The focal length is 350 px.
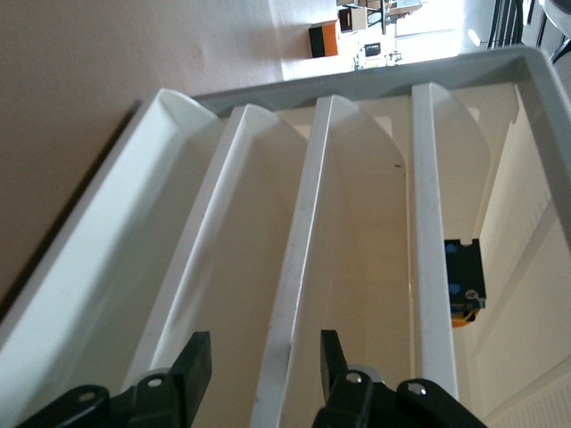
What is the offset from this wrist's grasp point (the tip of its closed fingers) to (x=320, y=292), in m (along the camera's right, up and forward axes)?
(0.029, 0.018, 0.039)

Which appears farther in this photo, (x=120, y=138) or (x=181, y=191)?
(x=181, y=191)

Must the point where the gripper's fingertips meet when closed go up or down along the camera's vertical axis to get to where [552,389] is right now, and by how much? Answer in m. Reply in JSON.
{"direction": "down", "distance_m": 0.036}

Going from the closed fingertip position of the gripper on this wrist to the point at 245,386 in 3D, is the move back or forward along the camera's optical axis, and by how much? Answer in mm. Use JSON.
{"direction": "forward", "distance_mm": 63}

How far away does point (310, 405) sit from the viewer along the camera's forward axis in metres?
0.17

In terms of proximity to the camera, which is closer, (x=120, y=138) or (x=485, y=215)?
(x=120, y=138)

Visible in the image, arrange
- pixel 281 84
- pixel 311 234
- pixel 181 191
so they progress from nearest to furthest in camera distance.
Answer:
pixel 311 234, pixel 281 84, pixel 181 191

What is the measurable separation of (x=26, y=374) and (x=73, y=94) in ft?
0.55

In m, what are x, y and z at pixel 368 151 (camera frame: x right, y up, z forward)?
(0.059, 0.049, 0.254)

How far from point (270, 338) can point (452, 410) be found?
83 mm

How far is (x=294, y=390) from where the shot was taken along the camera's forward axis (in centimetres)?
15.6

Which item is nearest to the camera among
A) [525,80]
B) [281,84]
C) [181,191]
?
[525,80]

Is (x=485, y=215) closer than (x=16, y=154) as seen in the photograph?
No

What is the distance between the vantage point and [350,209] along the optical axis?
0.29 m

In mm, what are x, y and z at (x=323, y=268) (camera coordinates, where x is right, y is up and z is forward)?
(21, -31, 209)

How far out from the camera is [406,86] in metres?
0.24

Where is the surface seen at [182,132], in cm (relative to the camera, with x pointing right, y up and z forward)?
(-9.2, 7.4, 30.0)

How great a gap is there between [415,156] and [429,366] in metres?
0.12

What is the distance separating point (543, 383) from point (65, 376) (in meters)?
0.28

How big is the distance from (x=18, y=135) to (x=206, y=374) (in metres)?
0.17

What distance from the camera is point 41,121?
0.661 ft

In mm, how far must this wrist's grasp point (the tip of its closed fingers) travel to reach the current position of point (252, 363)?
86

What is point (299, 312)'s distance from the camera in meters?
0.17

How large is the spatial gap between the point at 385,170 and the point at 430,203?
87 millimetres

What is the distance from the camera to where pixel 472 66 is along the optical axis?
23.1cm

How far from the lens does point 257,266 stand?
10.42 inches

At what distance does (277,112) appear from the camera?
0.914 ft
